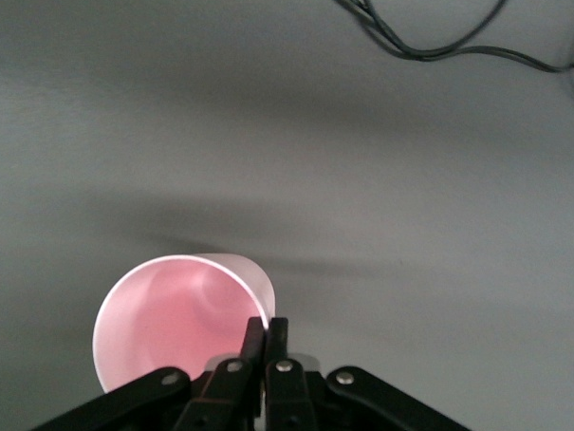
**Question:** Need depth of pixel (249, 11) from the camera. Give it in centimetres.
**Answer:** About 27.7 cm

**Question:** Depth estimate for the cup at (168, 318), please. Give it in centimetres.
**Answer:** About 19.0 cm

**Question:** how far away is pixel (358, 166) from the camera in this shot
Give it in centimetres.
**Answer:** About 29.8 cm

